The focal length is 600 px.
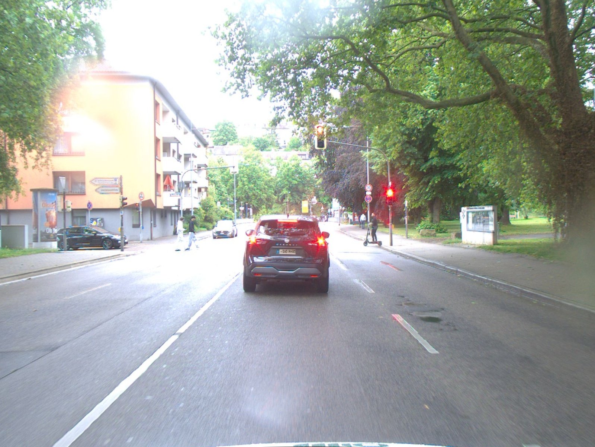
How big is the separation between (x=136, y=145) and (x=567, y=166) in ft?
107

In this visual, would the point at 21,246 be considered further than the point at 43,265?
Yes

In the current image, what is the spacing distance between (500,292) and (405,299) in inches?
104

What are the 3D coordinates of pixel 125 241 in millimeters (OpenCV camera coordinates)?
(-10597, 1081, 37295)

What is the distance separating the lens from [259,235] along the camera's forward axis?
12.1 metres

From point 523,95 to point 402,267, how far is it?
7548 mm

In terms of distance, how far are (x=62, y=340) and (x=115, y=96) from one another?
130ft

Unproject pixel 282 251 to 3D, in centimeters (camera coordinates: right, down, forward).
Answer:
(-30, 54, 1205)

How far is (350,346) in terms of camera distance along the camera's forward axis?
24.3ft

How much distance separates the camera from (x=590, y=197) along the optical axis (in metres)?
20.6

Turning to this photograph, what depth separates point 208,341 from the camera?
303 inches

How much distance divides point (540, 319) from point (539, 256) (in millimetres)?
11111

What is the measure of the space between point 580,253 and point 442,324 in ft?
38.0

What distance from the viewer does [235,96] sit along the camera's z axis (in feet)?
70.2

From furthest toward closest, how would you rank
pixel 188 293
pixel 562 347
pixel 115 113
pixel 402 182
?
pixel 402 182
pixel 115 113
pixel 188 293
pixel 562 347

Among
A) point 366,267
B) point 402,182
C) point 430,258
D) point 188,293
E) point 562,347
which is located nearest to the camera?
point 562,347

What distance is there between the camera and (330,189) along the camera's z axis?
67.9m

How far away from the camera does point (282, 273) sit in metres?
12.0

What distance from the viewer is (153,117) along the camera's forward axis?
46.1 m

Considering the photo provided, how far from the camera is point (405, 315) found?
32.3 ft

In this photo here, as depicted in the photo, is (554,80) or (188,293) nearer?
(188,293)

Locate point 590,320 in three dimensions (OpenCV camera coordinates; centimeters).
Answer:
(468, 147, 951)

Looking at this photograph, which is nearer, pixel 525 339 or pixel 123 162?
pixel 525 339
